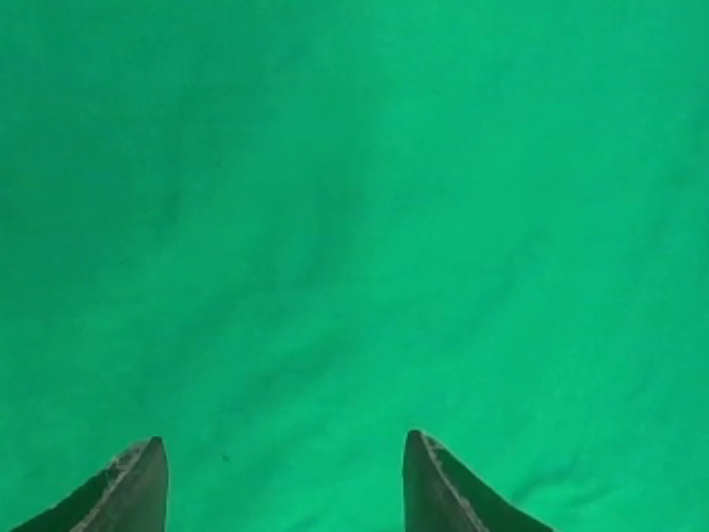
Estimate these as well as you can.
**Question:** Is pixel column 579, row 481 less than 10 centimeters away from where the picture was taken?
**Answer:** no

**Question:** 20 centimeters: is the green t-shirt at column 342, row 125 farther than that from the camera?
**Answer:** yes

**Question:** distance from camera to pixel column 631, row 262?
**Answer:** 30.1 centimeters

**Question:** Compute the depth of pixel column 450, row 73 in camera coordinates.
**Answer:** 25.4 centimeters

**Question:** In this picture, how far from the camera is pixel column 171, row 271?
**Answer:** 23.0 centimeters

